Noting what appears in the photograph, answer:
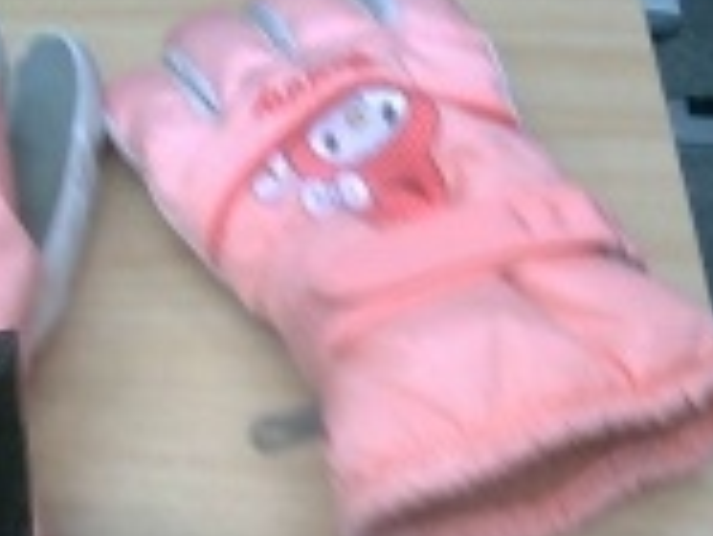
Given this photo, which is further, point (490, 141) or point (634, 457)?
point (490, 141)

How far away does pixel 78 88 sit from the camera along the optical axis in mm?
295

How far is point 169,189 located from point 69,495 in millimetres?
83

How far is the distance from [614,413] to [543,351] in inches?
0.71

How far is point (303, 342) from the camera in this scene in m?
0.23

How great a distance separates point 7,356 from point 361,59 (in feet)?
0.63

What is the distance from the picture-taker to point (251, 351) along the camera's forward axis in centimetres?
26.5

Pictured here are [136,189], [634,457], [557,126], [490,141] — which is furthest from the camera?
[557,126]

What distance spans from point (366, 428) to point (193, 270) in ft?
0.33

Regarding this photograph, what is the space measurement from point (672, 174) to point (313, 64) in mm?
117

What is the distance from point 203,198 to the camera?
26.3 centimetres

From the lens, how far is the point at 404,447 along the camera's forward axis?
19.4cm

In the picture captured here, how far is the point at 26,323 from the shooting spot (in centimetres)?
22.8

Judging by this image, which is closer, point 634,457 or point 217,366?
point 634,457

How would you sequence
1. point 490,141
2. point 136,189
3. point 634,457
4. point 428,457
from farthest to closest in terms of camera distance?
point 136,189 → point 490,141 → point 634,457 → point 428,457

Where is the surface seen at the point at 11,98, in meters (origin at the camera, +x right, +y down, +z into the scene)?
(-0.098, -0.048, 0.297)

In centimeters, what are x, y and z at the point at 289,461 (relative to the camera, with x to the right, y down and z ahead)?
(-1.6, 4.6, 24.3)

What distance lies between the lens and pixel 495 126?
0.840 ft

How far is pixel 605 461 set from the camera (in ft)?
0.74

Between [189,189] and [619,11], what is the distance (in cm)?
18.8

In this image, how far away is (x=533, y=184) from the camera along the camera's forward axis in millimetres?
242

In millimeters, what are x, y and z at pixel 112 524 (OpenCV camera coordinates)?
(-55, 58, 230)

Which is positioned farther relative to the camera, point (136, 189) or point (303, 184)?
point (136, 189)
